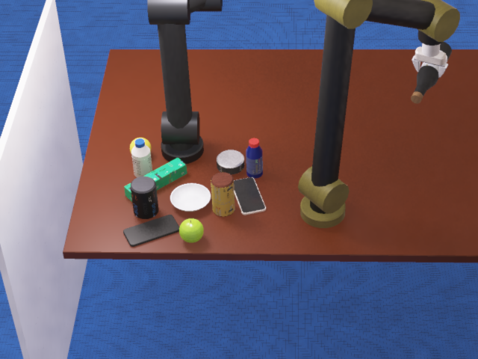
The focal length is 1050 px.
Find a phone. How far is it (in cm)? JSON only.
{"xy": [248, 196], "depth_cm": 310.9}
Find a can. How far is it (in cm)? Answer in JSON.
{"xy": [144, 197], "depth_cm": 299.8}
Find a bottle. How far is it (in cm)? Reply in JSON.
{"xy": [429, 75], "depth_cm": 298.0}
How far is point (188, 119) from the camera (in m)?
3.16
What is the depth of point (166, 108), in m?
3.14
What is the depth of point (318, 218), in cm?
299.0
